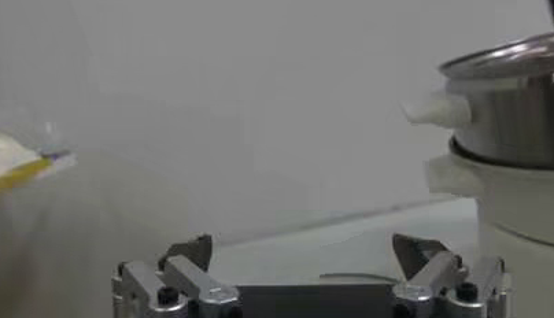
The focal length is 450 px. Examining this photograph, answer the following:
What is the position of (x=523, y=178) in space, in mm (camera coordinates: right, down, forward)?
(170, 14, 309)

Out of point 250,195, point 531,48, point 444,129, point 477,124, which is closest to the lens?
point 477,124

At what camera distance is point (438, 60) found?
0.653m

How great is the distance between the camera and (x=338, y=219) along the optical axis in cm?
72.4

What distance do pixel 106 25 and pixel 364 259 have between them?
1.726 ft

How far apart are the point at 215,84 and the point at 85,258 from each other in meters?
0.391

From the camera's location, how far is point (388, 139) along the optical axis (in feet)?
2.257

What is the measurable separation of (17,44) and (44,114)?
0.121 meters

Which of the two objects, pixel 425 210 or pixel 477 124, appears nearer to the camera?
pixel 477 124

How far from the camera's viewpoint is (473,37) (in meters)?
0.639

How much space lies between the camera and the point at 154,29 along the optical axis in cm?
69.6

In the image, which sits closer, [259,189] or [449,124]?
[449,124]

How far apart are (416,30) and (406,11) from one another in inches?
1.23

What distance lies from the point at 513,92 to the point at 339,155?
41.2 centimetres

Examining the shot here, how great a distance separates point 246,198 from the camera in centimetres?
73.8

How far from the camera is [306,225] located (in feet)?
2.406

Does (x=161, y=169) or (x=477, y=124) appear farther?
(x=161, y=169)

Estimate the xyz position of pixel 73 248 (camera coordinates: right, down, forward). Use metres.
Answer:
(-0.359, 0.158, 0.802)

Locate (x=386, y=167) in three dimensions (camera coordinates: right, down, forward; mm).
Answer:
(169, 13, 698)

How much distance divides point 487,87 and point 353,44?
36.7 cm

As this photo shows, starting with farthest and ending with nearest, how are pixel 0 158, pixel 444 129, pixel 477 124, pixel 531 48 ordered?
pixel 444 129 → pixel 0 158 → pixel 531 48 → pixel 477 124

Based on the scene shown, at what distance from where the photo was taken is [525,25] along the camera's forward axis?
626mm

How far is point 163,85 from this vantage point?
715mm
